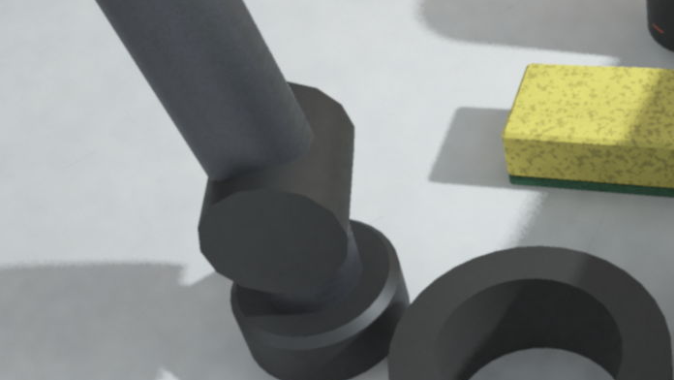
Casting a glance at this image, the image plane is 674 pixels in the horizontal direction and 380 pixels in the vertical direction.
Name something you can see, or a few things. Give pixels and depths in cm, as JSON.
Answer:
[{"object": "sponge", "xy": [605, 129], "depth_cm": 55.0}]

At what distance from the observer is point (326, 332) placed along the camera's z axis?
0.50m

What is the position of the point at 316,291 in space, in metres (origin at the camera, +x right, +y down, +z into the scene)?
(-0.009, 0.045, 0.499)

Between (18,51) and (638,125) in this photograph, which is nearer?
(638,125)

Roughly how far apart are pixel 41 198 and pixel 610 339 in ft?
1.17

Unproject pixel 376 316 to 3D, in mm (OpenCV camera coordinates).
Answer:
(18, 56, 503)

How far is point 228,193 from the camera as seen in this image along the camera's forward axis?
0.45 meters

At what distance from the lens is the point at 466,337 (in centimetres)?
48.9

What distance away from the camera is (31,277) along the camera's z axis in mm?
622

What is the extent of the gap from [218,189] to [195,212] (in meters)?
0.18

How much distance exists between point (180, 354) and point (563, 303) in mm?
192

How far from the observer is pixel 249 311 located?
518 mm

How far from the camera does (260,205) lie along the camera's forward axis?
0.45 m

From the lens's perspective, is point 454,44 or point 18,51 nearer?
point 454,44

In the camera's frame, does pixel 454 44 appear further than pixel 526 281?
Yes

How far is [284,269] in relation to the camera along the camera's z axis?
0.47 m

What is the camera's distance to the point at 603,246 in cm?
54.4

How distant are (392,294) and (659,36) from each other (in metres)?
0.24
